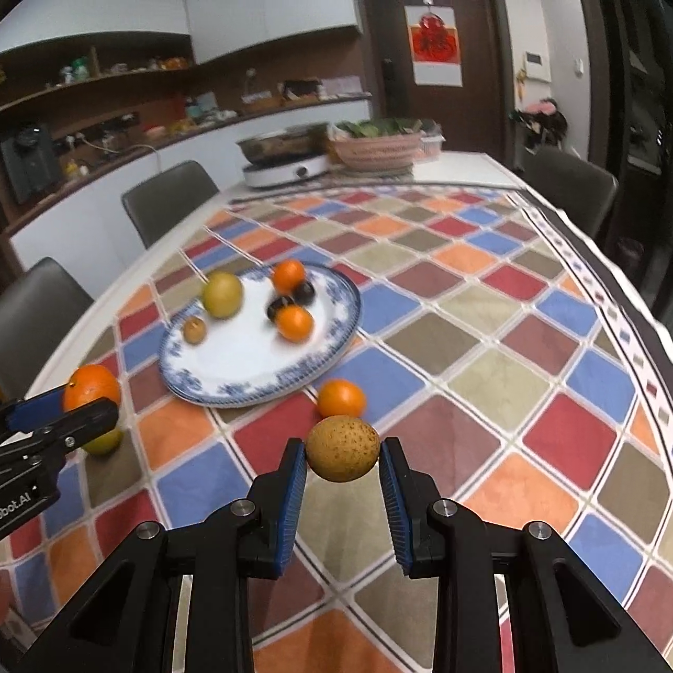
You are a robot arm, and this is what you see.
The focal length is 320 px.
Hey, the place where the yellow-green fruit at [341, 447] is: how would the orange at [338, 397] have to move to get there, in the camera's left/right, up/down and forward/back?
Right: 0.2cm / down: 0.4cm / back: 11.0cm.
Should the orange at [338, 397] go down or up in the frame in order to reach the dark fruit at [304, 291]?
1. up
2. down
1
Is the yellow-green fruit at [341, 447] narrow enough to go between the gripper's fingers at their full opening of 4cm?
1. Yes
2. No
1
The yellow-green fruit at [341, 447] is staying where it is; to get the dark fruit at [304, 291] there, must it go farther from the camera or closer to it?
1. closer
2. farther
1
